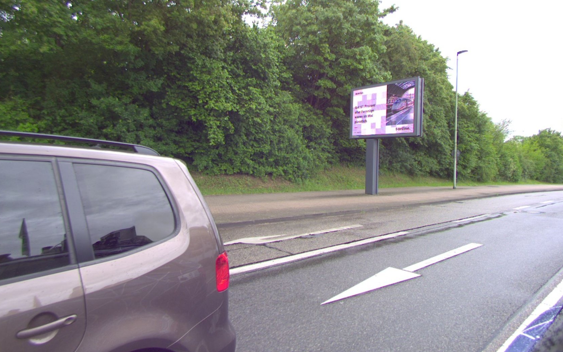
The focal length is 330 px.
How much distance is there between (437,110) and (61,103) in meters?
27.9

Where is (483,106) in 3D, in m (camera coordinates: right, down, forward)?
(23.45, -7.78, 40.24)

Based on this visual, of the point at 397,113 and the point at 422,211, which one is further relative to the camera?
the point at 397,113

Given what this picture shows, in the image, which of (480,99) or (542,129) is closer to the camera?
(480,99)

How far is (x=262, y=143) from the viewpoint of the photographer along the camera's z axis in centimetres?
1902

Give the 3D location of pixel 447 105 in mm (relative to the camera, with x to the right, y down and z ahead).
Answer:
(16242, -6654, 33670)

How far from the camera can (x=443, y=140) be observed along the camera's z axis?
32.7 m

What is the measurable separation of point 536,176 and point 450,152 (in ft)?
116

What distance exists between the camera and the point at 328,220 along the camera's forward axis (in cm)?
1005

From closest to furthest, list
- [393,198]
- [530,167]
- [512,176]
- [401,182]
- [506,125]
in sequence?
[393,198]
[401,182]
[506,125]
[512,176]
[530,167]

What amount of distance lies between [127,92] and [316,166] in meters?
13.9

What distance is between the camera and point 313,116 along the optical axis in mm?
21964

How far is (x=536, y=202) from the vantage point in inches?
701

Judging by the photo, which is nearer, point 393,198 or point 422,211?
point 422,211

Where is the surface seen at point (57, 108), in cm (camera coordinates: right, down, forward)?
(-946, -274, 1358)

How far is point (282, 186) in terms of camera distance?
19.3 m

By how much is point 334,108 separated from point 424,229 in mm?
14620

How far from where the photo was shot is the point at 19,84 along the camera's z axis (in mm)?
14229

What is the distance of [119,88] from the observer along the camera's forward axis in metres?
13.9

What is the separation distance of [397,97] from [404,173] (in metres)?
15.7

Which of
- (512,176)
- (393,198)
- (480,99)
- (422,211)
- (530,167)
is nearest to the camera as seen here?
(422,211)

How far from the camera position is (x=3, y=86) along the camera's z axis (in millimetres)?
13667

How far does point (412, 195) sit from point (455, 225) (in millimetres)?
8855
